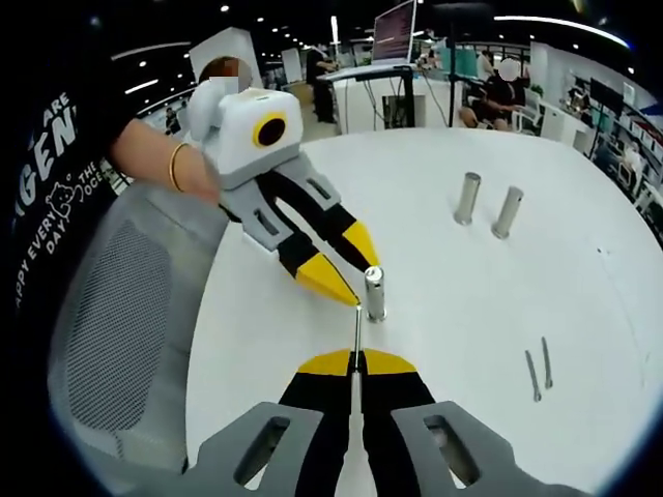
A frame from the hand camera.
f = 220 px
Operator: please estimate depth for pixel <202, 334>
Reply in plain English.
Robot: The estimated depth of pixel <202, 334> from the camera is 191 mm.
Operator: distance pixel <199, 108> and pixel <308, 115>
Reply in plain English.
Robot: The distance of pixel <199, 108> from pixel <308, 115> is about 4484 mm.
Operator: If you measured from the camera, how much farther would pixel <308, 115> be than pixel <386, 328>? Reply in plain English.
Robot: From the camera, pixel <308, 115> is more distant than pixel <386, 328> by 3500 mm.
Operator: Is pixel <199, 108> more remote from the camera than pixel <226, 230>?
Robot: No.
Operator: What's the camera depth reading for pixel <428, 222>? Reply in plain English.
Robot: From the viewpoint of this photo, pixel <428, 222> is 255 mm away.
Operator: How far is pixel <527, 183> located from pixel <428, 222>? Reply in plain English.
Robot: The vector from pixel <527, 183> to pixel <428, 222> has a length of 260 mm.
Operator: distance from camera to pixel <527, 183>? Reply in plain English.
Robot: In this image, the depth of pixel <527, 183> is roughly 290 mm.
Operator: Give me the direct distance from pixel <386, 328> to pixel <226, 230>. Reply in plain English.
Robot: The direct distance between pixel <386, 328> and pixel <226, 230> works out to 274 mm.
